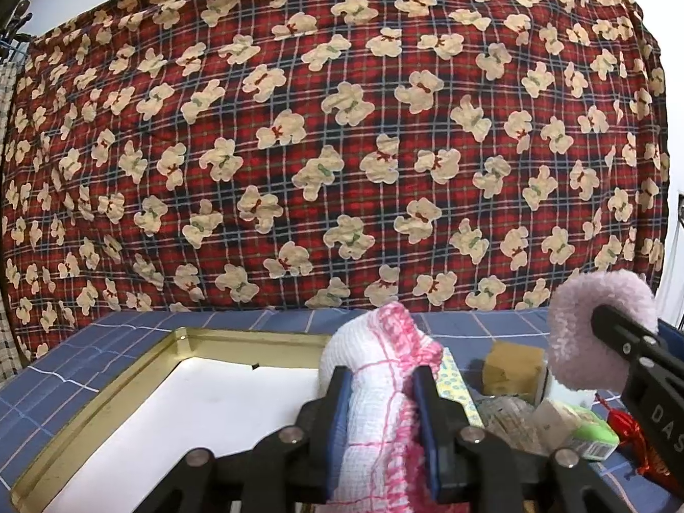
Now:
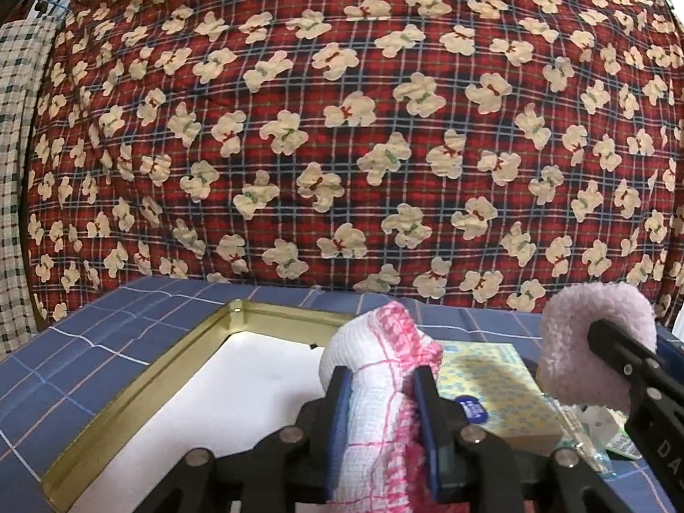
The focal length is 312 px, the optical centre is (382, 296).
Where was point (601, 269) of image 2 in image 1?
[564, 257]
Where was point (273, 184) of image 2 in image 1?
[216, 211]
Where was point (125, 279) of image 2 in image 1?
[97, 316]
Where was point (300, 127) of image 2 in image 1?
[235, 153]
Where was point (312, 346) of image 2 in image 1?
[254, 366]
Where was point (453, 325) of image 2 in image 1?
hidden
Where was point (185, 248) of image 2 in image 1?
[146, 282]
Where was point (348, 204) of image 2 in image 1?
[288, 222]
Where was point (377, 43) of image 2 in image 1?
[303, 59]
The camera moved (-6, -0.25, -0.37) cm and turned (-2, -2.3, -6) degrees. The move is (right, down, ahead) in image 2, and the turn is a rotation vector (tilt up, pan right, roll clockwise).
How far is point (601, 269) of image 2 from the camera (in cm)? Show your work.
Match in image 1: (564, 257)
Lens distortion: too large to triangulate
Depth by eye ≈ 51.3 cm
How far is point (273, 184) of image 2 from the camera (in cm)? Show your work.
Match in image 1: (216, 211)
Lens distortion: too large to triangulate
Depth by eye ≈ 43.8 cm
